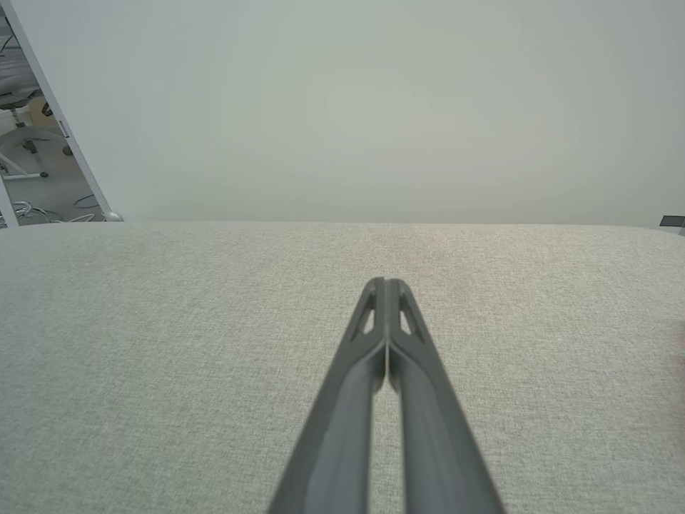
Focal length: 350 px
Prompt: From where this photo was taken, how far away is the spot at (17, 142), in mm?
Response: approximately 2329 mm

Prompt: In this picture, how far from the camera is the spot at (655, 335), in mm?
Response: approximately 249 mm

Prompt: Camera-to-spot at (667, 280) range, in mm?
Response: approximately 305 mm

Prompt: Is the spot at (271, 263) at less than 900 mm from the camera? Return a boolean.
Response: true

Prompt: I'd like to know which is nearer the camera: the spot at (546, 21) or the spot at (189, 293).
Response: the spot at (189, 293)

